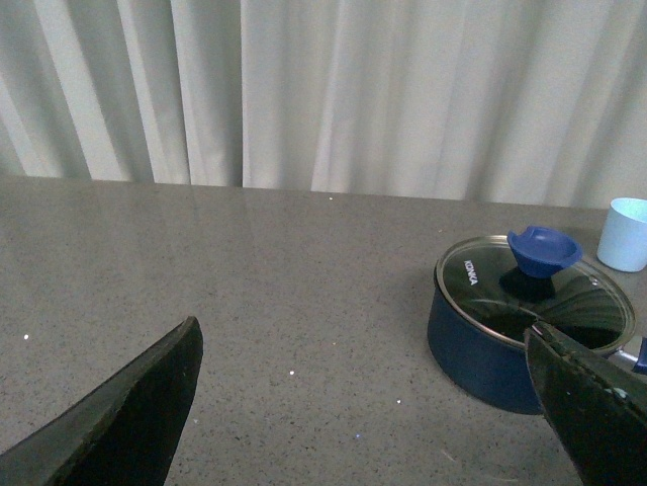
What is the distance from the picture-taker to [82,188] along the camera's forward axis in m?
0.75

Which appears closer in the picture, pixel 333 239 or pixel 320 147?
pixel 333 239

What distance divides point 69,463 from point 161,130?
0.71 meters

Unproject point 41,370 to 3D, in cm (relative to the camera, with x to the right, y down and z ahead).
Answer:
(-27.0, 11.6, 38.5)

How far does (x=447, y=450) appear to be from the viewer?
1.053 ft

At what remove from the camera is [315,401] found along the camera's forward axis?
35.6 centimetres

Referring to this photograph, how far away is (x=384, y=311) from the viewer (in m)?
0.46

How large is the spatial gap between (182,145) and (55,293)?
349mm

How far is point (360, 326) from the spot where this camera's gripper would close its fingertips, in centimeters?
34.6

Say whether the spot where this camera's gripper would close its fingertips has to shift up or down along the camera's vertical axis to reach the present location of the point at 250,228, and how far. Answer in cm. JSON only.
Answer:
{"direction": "up", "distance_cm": 5.4}

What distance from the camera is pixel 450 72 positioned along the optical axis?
0.60m

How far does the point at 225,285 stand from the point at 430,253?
284mm

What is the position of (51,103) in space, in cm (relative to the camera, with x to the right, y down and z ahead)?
(-49.0, -26.2, 72.2)

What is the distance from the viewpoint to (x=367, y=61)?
626 mm

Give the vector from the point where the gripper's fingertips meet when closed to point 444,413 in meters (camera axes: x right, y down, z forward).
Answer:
(0.097, 0.122, 0.248)

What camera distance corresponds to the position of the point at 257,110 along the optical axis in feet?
2.18

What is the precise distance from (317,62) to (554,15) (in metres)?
0.34

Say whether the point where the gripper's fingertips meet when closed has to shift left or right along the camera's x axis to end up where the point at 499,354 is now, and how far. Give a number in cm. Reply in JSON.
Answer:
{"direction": "right", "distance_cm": 13.3}

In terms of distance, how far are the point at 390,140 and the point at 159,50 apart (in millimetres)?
401

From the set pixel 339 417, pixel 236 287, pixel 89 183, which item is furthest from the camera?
pixel 89 183

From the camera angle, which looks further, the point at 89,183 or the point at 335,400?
the point at 89,183

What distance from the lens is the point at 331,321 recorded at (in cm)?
44.8

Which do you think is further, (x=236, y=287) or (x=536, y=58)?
(x=536, y=58)

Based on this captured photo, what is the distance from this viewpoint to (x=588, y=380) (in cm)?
7.9

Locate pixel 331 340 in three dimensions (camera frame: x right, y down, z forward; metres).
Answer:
(0.009, 0.095, 0.421)

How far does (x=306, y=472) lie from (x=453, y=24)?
1.926 feet

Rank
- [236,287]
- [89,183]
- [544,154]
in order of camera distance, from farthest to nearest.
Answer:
1. [89,183]
2. [544,154]
3. [236,287]
